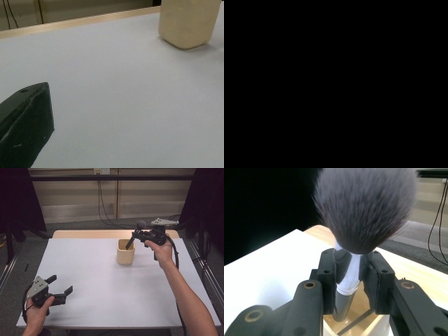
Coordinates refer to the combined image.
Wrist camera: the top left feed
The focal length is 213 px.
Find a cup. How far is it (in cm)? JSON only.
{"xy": [189, 5], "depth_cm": 33.0}
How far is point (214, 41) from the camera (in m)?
0.42
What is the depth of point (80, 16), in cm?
162.5
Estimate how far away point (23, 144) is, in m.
0.07
